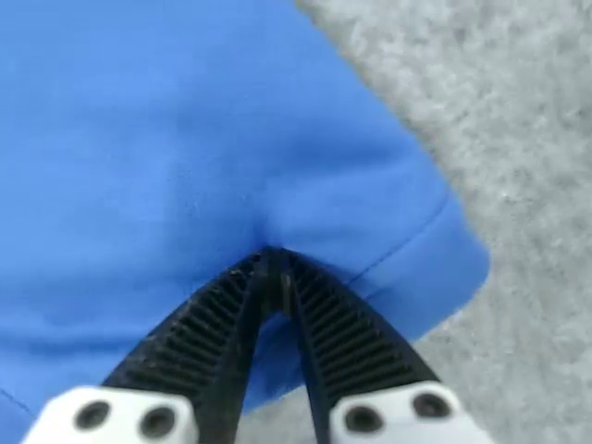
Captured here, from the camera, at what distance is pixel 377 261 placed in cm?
11.9

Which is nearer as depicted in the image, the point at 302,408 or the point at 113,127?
the point at 113,127

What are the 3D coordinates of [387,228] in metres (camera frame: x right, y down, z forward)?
(0.026, 0.004, 0.115)

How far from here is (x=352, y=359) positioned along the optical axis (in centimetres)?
9.0

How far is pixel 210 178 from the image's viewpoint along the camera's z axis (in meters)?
0.111

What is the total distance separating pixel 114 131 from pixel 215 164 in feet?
0.085

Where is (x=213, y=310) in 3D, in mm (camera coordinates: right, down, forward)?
(-19, 23, 103)

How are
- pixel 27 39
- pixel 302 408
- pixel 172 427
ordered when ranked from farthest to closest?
pixel 302 408 → pixel 27 39 → pixel 172 427

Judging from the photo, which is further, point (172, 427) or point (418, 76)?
point (418, 76)

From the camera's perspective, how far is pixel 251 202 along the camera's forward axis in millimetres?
114

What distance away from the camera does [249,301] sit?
0.358 ft

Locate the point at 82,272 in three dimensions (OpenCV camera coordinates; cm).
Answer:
(-5.9, 1.6, 12.0)

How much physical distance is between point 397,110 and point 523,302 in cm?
7.6

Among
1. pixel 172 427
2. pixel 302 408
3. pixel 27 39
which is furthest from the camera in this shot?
pixel 302 408

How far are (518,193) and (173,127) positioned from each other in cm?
9.5

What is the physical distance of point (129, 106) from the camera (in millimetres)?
103

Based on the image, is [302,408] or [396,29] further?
[302,408]

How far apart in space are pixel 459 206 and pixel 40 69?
4.31 inches

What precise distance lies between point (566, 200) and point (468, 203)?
0.028 meters

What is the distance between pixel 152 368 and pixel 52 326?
5.8 cm

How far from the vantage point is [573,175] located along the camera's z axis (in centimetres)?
11.6

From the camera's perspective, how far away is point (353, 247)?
11.8 cm

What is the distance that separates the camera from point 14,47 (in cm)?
9.7
